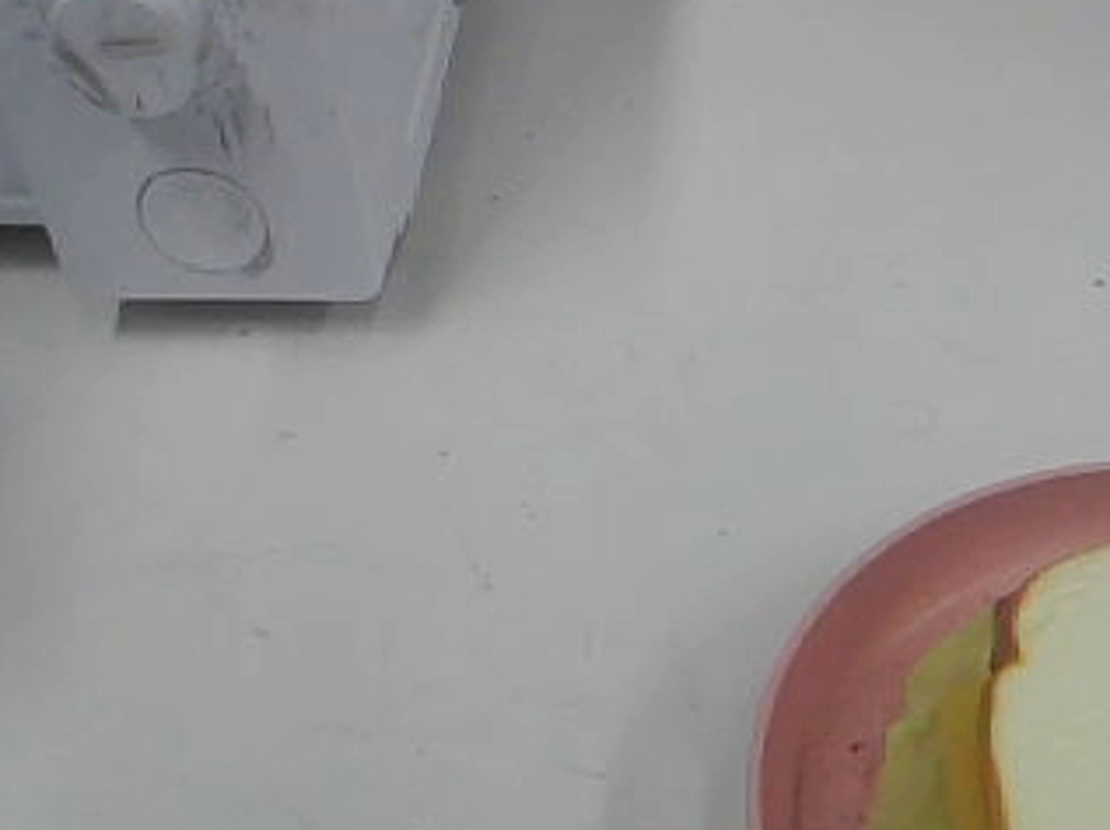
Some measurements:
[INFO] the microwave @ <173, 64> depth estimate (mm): 444
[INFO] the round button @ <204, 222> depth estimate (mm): 500
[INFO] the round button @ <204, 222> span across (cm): 3
